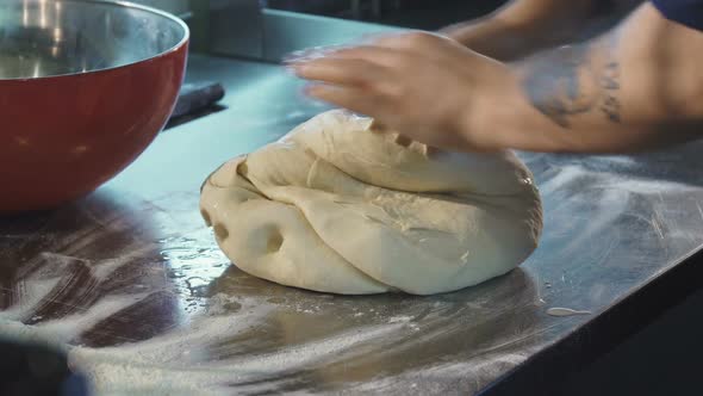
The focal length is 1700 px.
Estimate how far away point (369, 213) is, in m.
1.415
